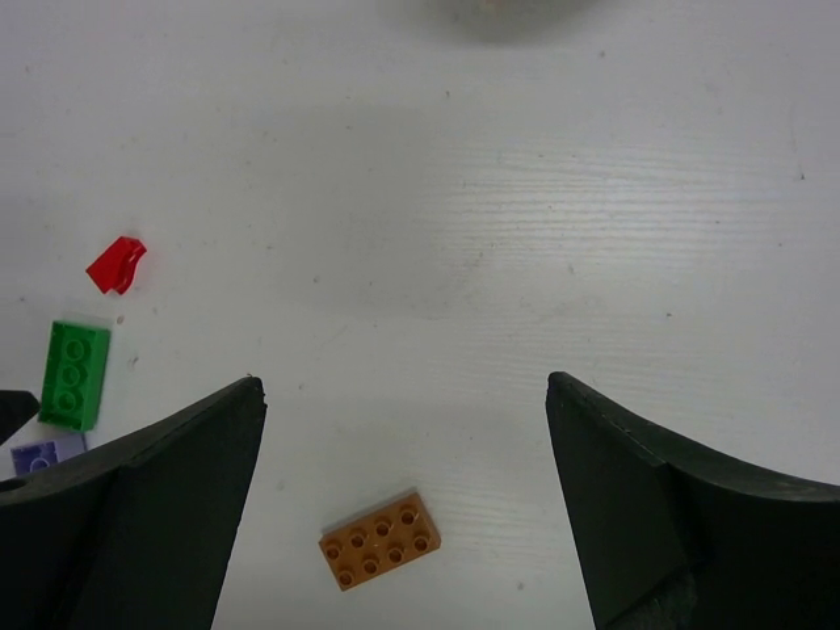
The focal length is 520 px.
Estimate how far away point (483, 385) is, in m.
0.292
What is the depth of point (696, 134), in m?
0.278
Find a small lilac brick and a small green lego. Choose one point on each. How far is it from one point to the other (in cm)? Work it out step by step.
Small lilac brick: at (30, 458), depth ≈ 30.5 cm
Small green lego: at (76, 355), depth ≈ 31.6 cm
Offset in the image plane ≈ 6.4 cm
Depth offset = 31.6 - 30.5 = 1.1 cm
Distance = √(offset in the image plane² + depth offset²) = √(6.4² + 1.1²) = 6.5 cm
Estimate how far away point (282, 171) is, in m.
0.307
